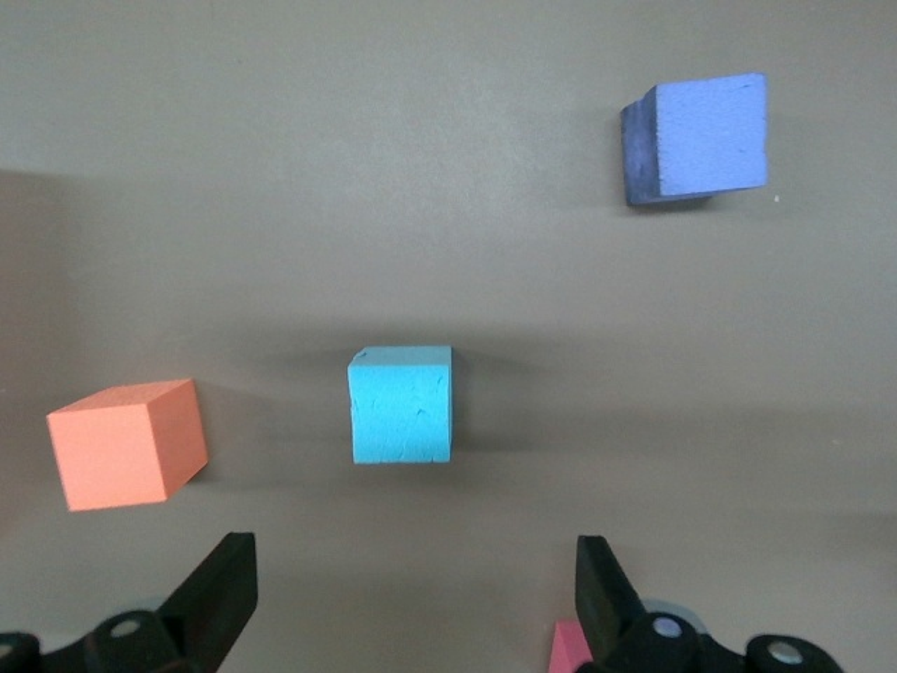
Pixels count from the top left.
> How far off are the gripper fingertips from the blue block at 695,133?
approx. 10.2 inches
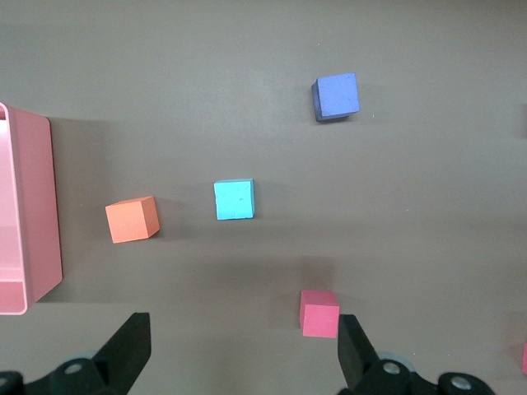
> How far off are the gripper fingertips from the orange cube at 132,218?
approx. 16.0 inches
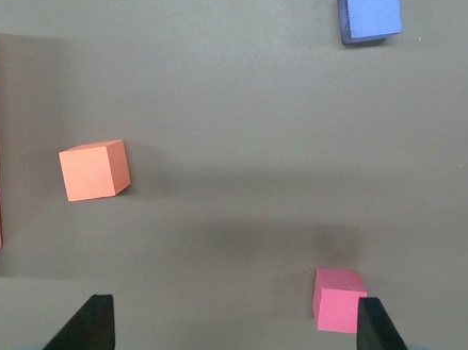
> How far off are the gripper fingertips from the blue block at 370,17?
approx. 15.6 inches
